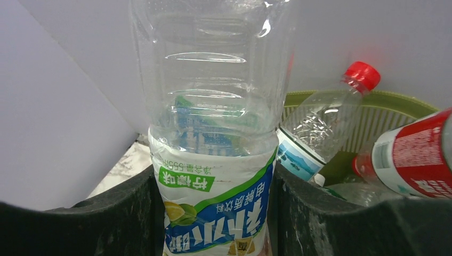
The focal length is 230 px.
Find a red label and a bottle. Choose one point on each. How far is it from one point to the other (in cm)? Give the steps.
Red label: pixel (422, 168), depth ≈ 14.7 cm
Bottle: pixel (314, 130), depth ≈ 23.1 cm
Offset in the image plane ≈ 4.5 cm
Depth offset = 23.1 - 14.7 = 8.4 cm
Distance = √(offset in the image plane² + depth offset²) = √(4.5² + 8.4²) = 9.5 cm
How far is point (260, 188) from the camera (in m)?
0.10
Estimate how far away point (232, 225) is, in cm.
10.0
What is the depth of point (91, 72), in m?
0.62
